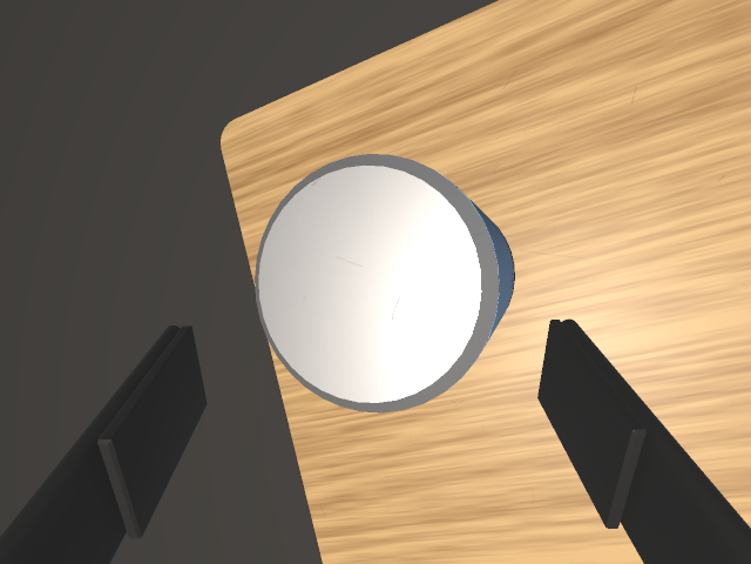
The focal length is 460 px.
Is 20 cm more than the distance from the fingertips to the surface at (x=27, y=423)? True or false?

false

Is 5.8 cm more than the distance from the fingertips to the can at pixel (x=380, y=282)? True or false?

true

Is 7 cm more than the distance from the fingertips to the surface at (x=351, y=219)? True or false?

true

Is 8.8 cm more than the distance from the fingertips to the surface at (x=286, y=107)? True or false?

false

